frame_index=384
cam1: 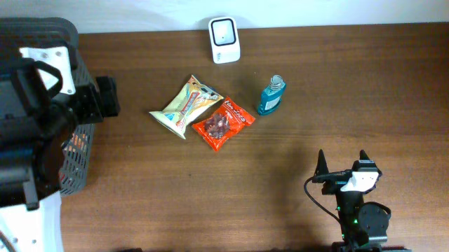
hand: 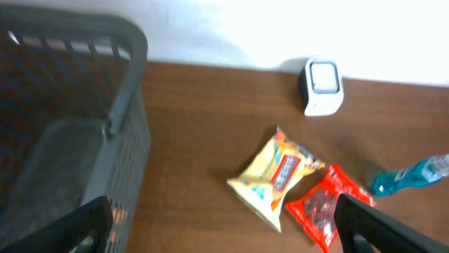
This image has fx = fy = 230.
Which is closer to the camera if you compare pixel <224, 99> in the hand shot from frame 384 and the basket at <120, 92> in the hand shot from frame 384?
basket at <120, 92> in the hand shot from frame 384
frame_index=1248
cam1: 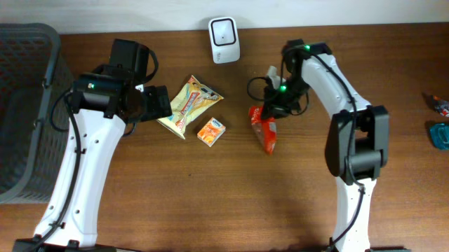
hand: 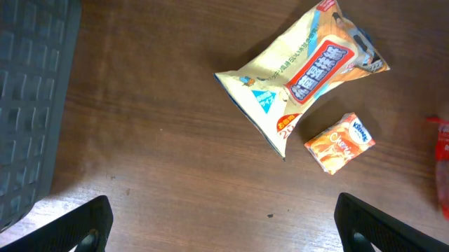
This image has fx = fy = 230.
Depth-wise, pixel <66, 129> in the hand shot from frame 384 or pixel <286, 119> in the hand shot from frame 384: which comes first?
pixel <66, 129> in the hand shot from frame 384
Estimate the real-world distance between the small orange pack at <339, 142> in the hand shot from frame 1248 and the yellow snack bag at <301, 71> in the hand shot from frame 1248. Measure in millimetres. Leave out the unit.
107
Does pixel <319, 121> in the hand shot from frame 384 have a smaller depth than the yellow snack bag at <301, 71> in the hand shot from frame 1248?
No
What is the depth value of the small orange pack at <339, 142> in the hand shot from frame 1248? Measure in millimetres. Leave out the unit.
298
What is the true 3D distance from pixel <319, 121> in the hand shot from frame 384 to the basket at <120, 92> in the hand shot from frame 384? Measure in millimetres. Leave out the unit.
496
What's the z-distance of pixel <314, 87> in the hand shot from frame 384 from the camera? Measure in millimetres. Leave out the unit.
553
